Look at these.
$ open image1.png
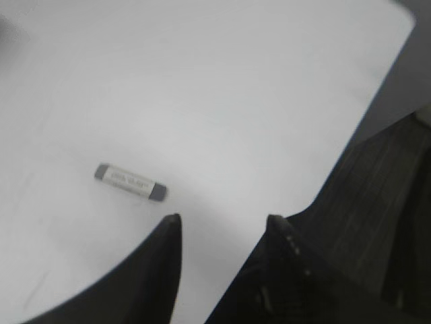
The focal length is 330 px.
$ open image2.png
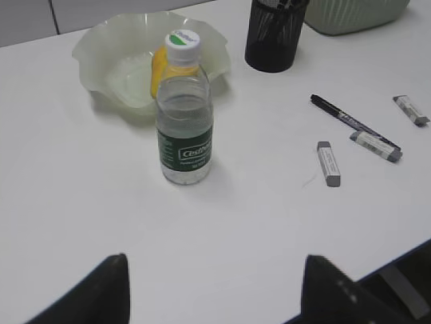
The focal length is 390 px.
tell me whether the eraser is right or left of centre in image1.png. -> left
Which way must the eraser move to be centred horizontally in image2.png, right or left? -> left
